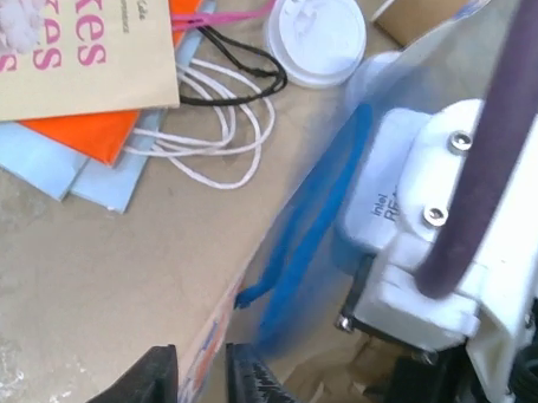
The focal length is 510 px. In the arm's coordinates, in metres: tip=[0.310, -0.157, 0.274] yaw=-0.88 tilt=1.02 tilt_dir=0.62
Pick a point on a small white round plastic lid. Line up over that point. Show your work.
Small white round plastic lid: at (315, 33)
Spot straight below the gripper: (177, 362)
Offset right in the image: about 0.107 m
Offset up in the image: about 0.272 m
Image right, in the arm's axes = (cos(yaw), sin(yaw)) = (cos(-0.88), sin(-0.88)) = (0.637, -0.771)
Image up, in the arm's axes = (-sin(yaw), cos(yaw)) = (0.771, 0.637)
Move = offset right * image right + offset up * image up = 0.107 * (0.637, -0.771) + 0.272 * (0.771, 0.637) = (0.278, 0.091) m
New position = tip + move = (0.310, -0.157) + (0.278, 0.091) = (0.588, -0.066) m
Distance to move = sqrt(0.278^2 + 0.091^2) = 0.293 m
Lined up to begin with (within 0.02 m)? 0.293 >= 0.02, so no
